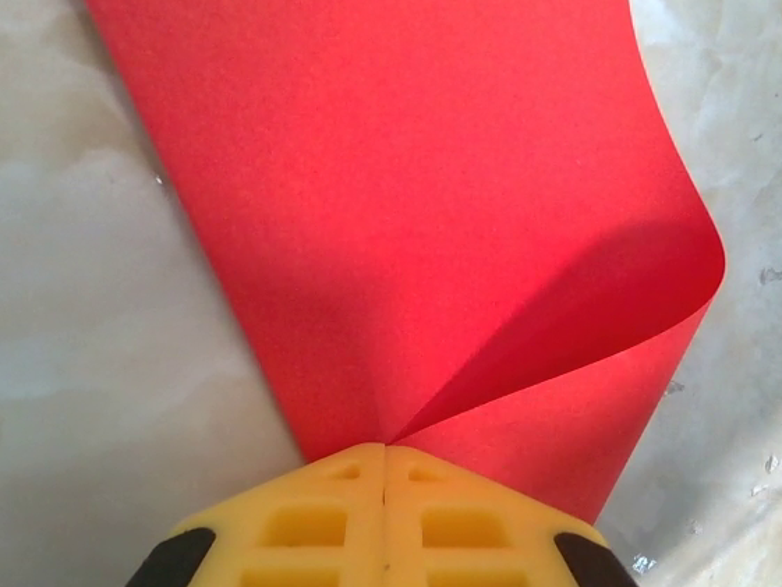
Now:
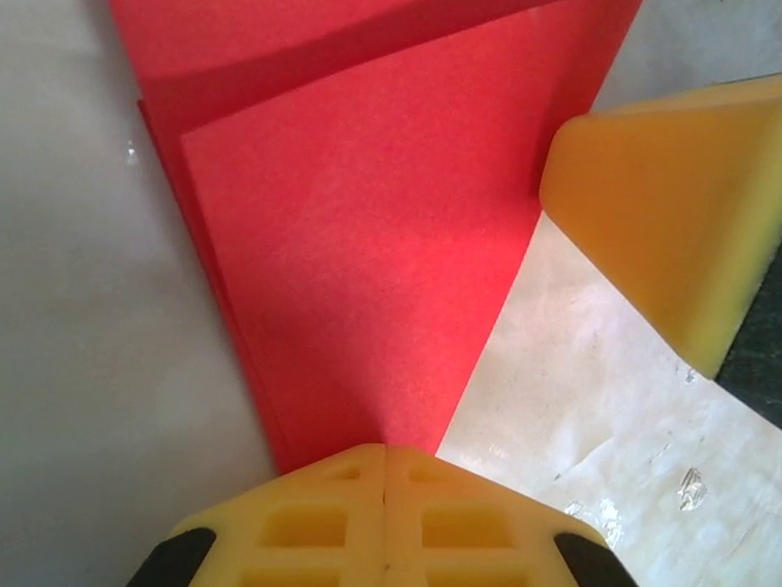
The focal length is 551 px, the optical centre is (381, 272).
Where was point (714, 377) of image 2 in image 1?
moved
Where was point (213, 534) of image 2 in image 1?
on the gripper
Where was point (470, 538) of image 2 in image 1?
moved
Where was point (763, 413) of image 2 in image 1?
moved
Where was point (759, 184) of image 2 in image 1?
out of view
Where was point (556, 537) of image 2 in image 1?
on the gripper
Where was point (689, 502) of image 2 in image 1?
out of view
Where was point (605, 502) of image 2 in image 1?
out of view
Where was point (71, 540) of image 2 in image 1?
out of view
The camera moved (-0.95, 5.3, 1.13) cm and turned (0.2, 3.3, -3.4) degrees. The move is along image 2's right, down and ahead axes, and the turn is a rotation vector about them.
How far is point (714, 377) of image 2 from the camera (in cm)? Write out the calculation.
In image 1: it moved, so can't triangulate
Depth by eye: about 6.5 cm
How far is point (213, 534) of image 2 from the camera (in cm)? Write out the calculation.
In image 1: it moves with the camera, so can't triangulate
Depth by eye: about 6.2 cm
